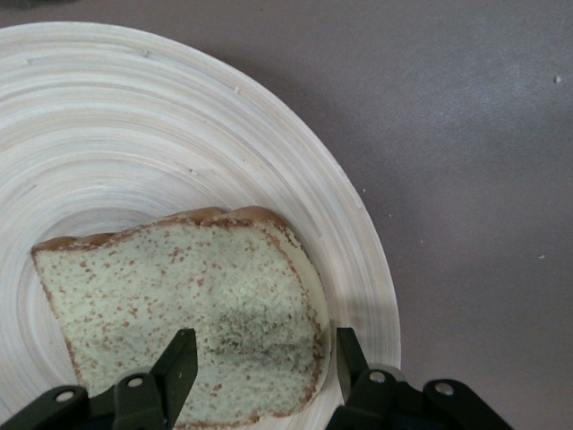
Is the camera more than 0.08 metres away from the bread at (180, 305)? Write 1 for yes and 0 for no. 1
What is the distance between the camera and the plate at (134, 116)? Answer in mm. 158
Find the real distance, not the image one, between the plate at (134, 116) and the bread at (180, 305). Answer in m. 0.090
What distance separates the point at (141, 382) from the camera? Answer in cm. 11.1
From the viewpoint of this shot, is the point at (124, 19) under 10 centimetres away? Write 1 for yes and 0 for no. 0
